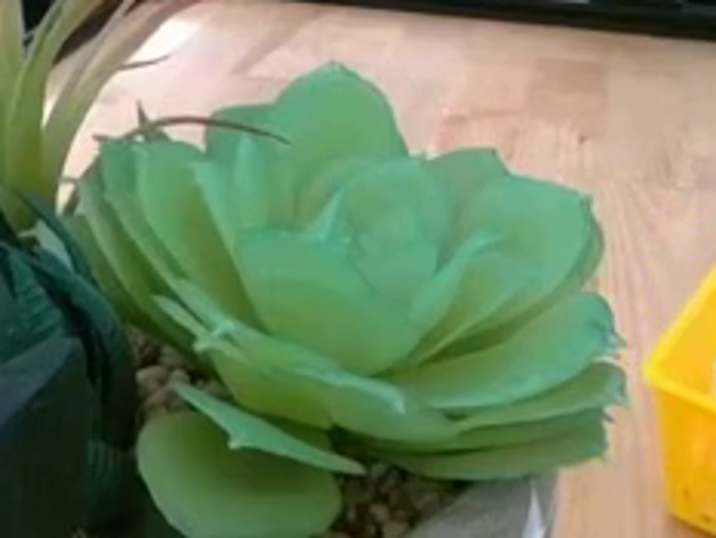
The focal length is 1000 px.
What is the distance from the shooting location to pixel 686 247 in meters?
0.491

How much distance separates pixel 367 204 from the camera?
0.581 feet

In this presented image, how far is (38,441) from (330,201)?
3.62 inches

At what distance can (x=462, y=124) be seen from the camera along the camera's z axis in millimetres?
606

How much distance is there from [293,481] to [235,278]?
0.034m

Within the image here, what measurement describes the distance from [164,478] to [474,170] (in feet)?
0.302

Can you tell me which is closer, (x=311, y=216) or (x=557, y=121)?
(x=311, y=216)

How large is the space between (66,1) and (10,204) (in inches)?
1.42

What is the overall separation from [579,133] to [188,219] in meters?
0.473

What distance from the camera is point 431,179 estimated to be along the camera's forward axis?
188 mm

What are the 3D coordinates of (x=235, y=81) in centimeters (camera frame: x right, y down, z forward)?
(-8.2, -12.4, 65.0)

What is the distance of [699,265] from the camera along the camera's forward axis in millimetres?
478

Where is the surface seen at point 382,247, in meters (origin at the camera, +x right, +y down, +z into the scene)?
(0.004, -0.004, 0.171)

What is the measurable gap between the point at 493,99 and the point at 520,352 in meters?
0.501

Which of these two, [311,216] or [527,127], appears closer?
[311,216]

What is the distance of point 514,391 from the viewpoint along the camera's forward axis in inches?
5.72

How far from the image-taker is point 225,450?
0.461 ft

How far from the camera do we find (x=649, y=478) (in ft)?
1.160

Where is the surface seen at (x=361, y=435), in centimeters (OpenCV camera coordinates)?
(0.0, 2.4, 14.7)

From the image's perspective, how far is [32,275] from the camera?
13.7cm
